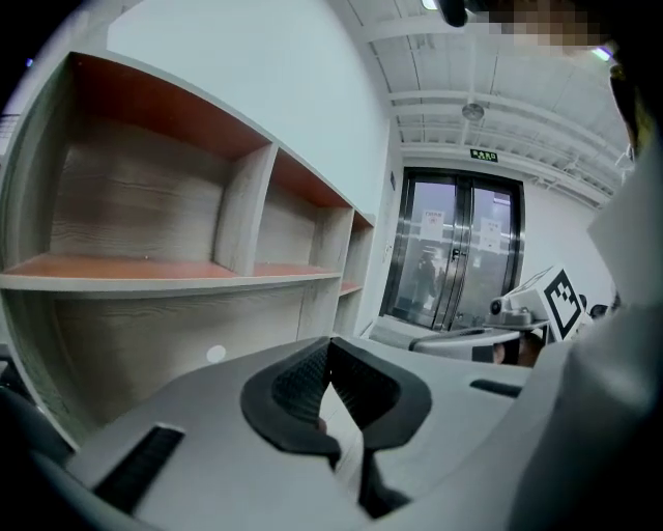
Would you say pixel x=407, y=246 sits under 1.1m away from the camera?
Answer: No
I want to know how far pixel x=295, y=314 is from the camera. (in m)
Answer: 0.530m
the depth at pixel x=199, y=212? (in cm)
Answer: 23.1cm
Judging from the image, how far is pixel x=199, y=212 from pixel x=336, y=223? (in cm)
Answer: 36.9cm
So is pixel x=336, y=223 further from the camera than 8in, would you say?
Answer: Yes
